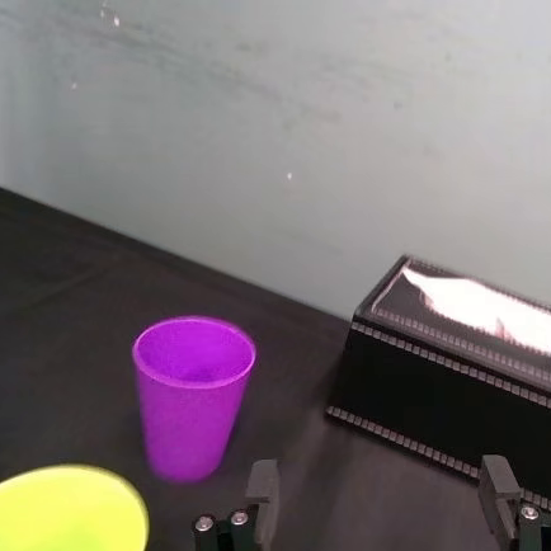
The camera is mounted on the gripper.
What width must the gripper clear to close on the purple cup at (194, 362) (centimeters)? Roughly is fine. About 5 centimeters, judging by the image.
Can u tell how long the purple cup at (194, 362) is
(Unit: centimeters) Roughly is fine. Approximately 9 centimeters.
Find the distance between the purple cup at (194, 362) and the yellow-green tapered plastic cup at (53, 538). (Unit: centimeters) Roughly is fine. About 13 centimeters apart.
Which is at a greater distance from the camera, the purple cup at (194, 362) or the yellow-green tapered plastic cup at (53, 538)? The purple cup is farther.
